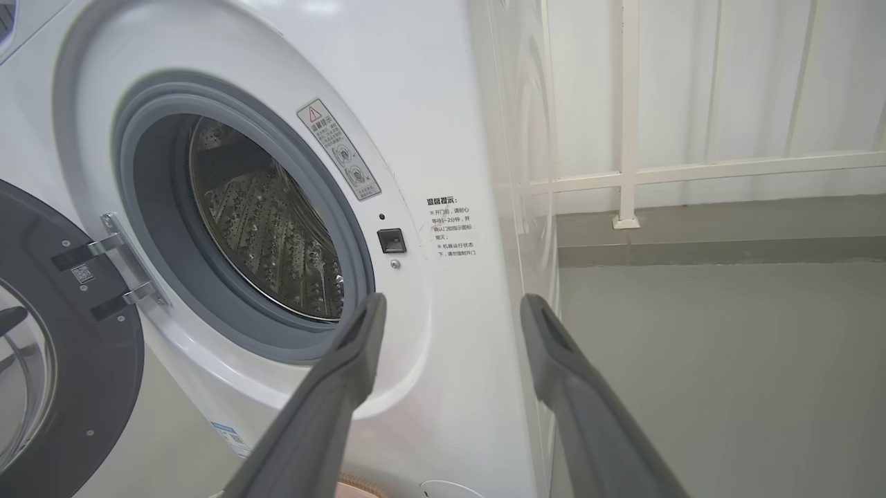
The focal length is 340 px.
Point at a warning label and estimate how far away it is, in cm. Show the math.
Pixel: (315, 116)
Endpoints: (307, 105), (373, 195)
Size in pixels = √((373 − 307)² + (195 − 105)²) = 112 px
Actual size ≈ 8.4 cm
Distance from the camera = focal length × actual size ÷ size in pixels = 340 × 8.4 ÷ 112 = 25.5 cm
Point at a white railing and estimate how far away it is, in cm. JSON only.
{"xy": [675, 173], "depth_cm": 90.7}
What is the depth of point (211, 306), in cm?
45.2
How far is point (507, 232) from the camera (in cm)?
25.4
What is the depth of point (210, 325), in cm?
45.7
